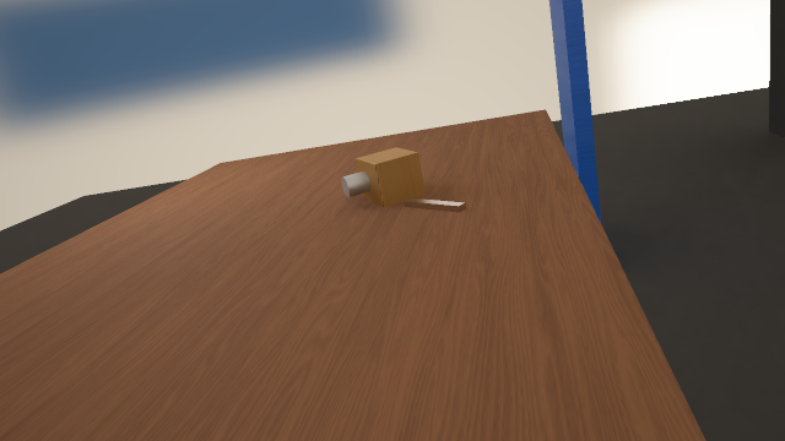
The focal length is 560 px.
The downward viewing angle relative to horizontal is 17°.
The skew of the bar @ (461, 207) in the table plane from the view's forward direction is 41°.
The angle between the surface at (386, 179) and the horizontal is 90°.
